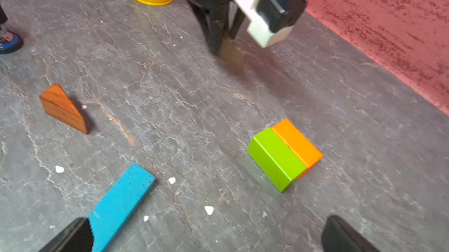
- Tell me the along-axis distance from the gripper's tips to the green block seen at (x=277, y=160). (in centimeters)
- 14.8 centimeters
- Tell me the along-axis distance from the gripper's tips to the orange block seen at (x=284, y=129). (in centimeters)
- 18.9 centimeters
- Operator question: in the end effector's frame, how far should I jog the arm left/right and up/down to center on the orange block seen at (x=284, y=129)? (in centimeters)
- 9.8 centimeters right, 7.8 centimeters down
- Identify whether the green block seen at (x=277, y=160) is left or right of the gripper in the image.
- right
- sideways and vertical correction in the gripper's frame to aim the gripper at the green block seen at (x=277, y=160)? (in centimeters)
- 8.0 centimeters right, 9.0 centimeters down
